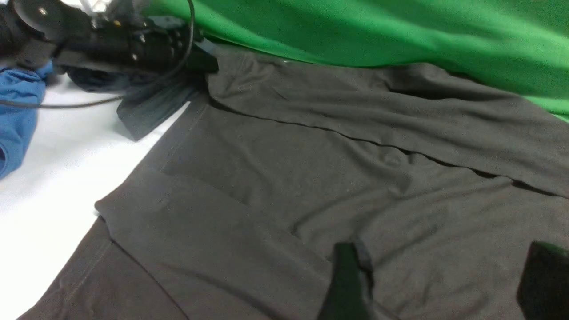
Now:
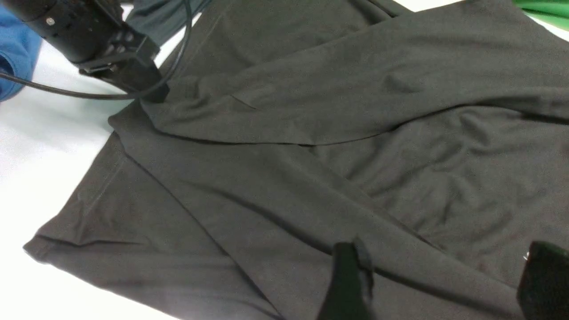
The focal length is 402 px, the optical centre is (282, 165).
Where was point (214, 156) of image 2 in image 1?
[198, 239]
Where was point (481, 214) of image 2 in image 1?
[460, 297]
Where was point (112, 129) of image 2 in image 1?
[98, 213]
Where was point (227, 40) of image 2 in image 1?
[214, 127]
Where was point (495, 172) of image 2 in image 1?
[470, 253]
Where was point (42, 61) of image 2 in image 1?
[34, 147]
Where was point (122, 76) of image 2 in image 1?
moved
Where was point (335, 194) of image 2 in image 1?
[317, 277]
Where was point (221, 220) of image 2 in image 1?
[203, 306]
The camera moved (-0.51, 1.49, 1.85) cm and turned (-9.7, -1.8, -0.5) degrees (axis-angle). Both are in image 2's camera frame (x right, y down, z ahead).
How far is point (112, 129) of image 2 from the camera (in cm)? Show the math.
In image 1: (98, 213)
Lens distortion: small
Without the rotation = (98, 213) rotated by (9.7, 1.8, 0.5) degrees = (114, 143)
Shift in y = 143 − 129 = 14 px
Pixels from centre = 143 − 165 = -22 px
Depth = (focal length × move down − pixels from centre × move ahead) ÷ shift = (402 × 1.49 − (-22) × 1.85) ÷ 14 = (598.98 − (-40.7)) ÷ 14 = 639.68 ÷ 14 = 45.7 cm
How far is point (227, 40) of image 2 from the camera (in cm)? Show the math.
In image 1: (214, 127)
Lens distortion: small
Without the rotation = (214, 127) rotated by (9.7, 1.8, 0.5) degrees = (226, 56)
Shift in y = 56 − 40 = 16 px
Pixels from centre = 56 − 165 = -109 px
Depth = (focal length × move down − pixels from centre × move ahead) ÷ shift = (402 × 1.49 − (-109) × 1.85) ÷ 16 = (598.98 − (-201.65)) ÷ 16 = 800.63 ÷ 16 = 50.0 cm
